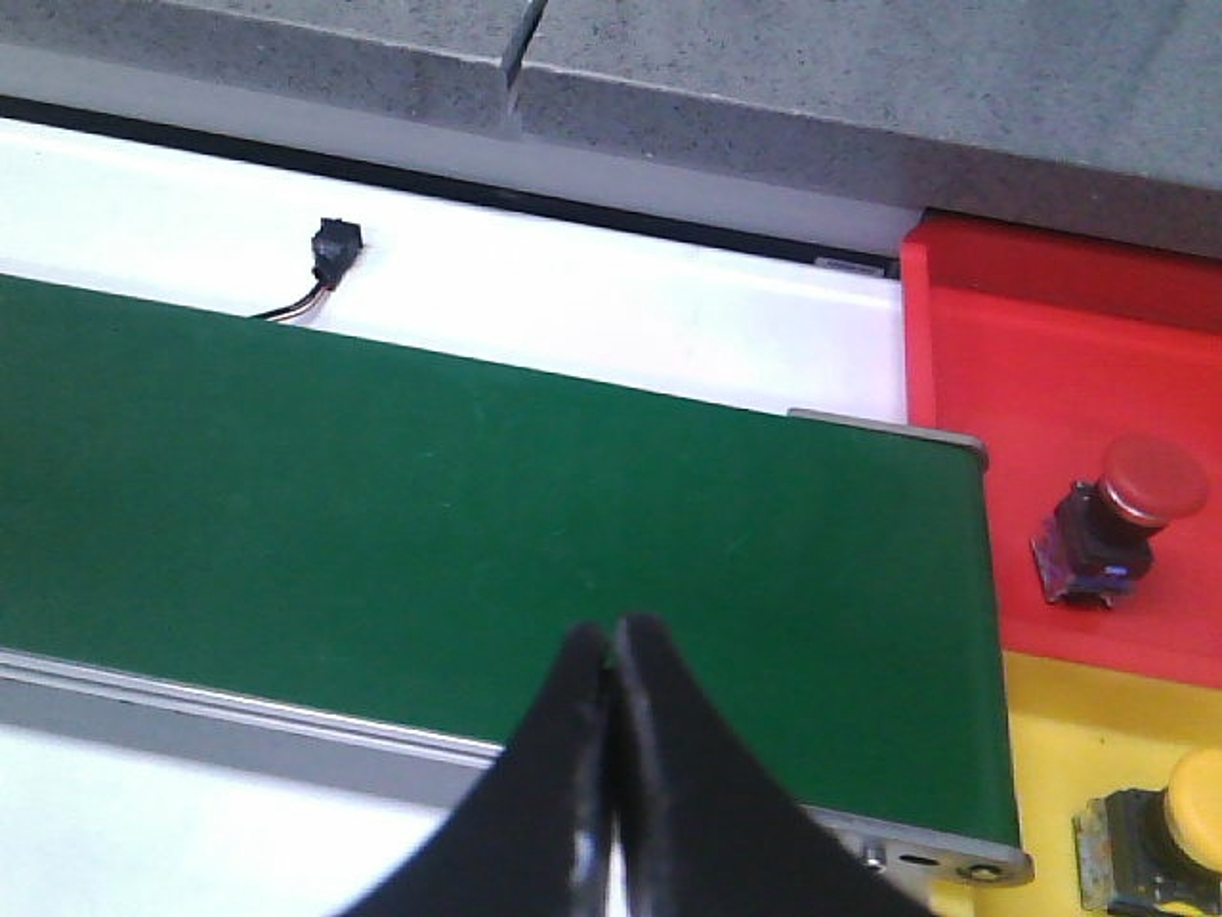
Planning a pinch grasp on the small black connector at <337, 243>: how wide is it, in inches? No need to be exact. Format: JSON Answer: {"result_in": 1}
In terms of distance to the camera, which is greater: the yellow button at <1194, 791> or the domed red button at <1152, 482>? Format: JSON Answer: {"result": "domed red button"}
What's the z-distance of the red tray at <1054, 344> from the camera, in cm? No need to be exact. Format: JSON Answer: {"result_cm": 50}
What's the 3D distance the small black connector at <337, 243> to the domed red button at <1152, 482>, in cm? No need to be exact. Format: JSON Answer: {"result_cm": 39}
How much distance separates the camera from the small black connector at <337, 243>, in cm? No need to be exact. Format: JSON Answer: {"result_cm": 49}
